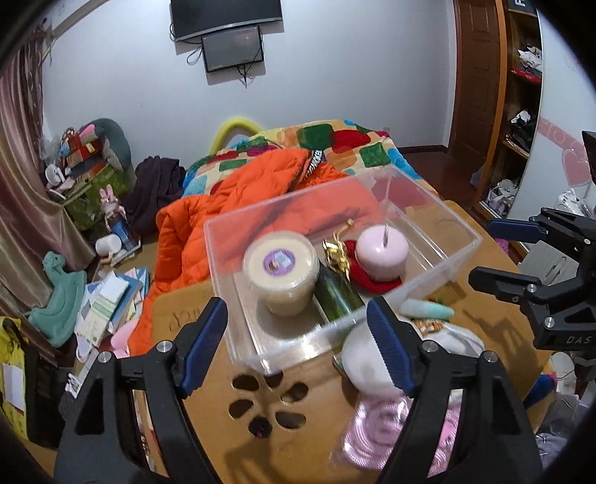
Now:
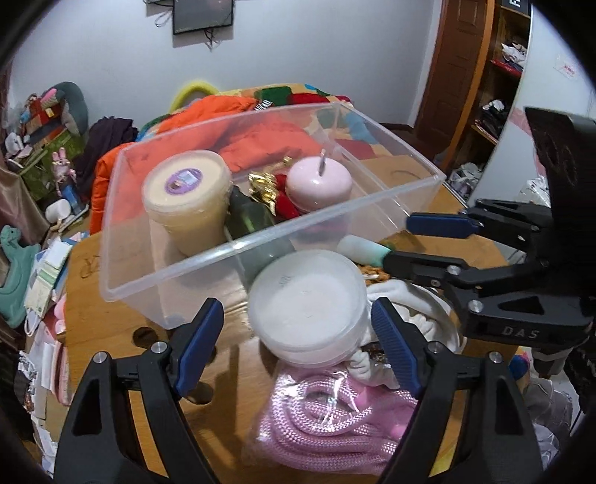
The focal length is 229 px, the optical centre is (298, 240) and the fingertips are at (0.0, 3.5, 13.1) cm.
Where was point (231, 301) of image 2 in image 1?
[319, 353]
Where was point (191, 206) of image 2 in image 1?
[291, 287]
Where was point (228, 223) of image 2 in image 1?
[316, 293]
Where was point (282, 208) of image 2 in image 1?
[355, 274]
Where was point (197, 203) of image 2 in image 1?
[296, 285]
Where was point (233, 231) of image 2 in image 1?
[321, 301]
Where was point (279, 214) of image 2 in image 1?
[353, 280]
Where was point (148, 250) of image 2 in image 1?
[240, 310]
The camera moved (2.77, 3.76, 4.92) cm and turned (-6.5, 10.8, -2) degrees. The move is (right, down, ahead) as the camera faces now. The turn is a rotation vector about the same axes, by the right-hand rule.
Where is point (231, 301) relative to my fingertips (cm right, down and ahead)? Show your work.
In image 1: (319, 353)
Lens distortion: too large to triangulate
Estimated depth ≈ 15.7 cm
Right of the camera ≈ -4.9 cm
Down from the camera ≈ 4.5 cm
From the fingertips = (right, down, depth) - fingertips = (-4.9, 4.5, 15.7) - (0.0, 3.5, 13.1) = (-4.9, 1.0, 2.6) cm
If I closed now, would that point be between the fingertips? no
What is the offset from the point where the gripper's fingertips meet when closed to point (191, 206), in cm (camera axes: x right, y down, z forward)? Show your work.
In image 1: (291, 287)
Lens distortion: too large to triangulate
Estimated depth ≈ 13.4 cm
Right of the camera ≈ -6.8 cm
Down from the camera ≈ -2.1 cm
From the fingertips = (right, down, depth) - fingertips = (-6.8, -2.1, 13.4) - (0.0, 3.5, 13.1) = (-6.8, -5.6, 0.3) cm
If I closed now, would that point be between the fingertips? no
